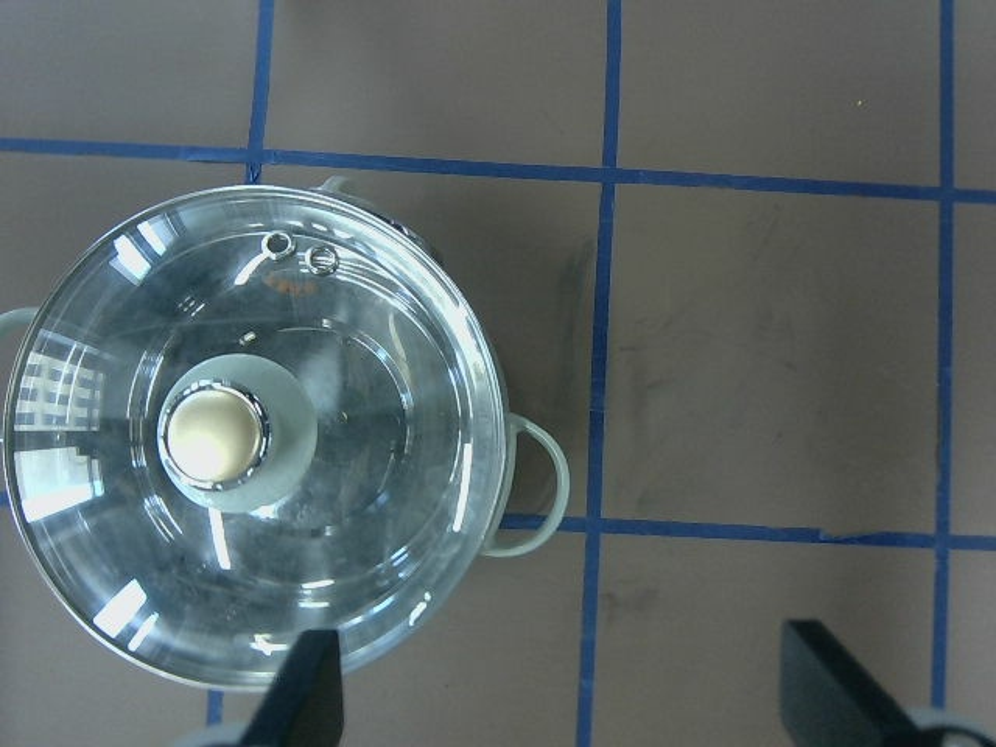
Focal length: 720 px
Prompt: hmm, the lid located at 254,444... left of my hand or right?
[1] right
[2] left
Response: 2

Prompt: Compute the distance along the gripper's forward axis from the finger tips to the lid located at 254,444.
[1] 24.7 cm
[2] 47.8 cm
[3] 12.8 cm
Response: 3

